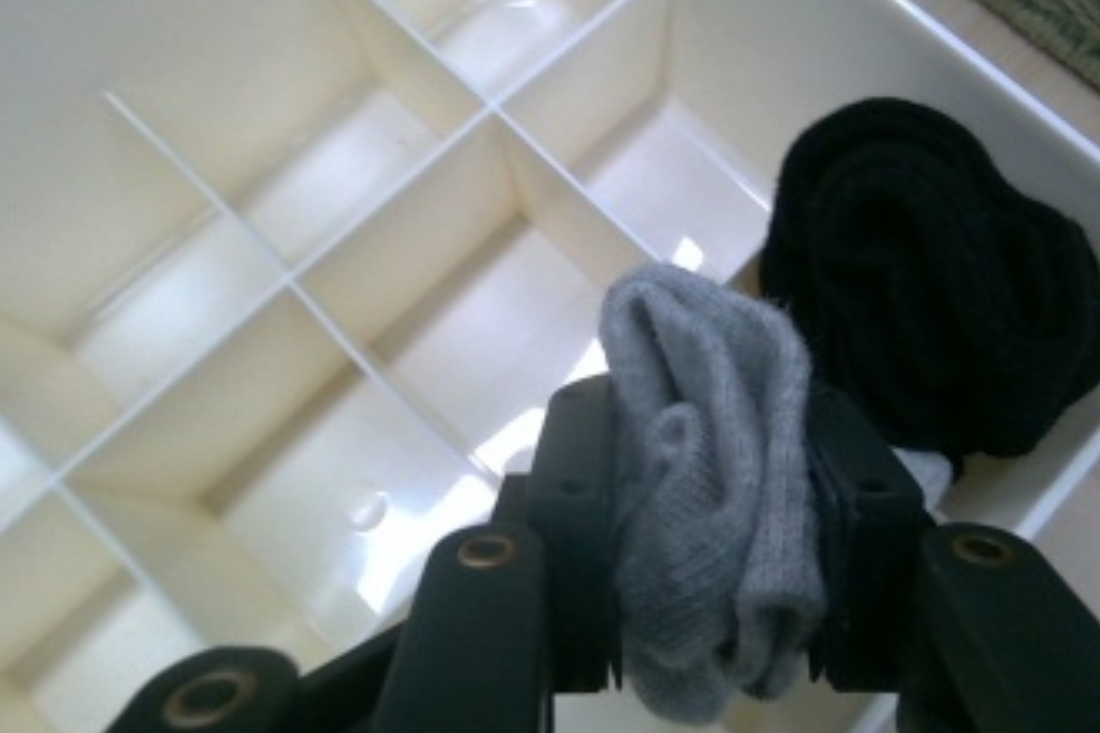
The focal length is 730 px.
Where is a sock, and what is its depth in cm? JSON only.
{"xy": [934, 276], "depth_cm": 11.3}
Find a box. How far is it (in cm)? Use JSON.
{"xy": [292, 199], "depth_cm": 20.1}
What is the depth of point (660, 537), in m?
0.084
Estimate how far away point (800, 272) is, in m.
0.137
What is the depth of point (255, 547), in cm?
18.1
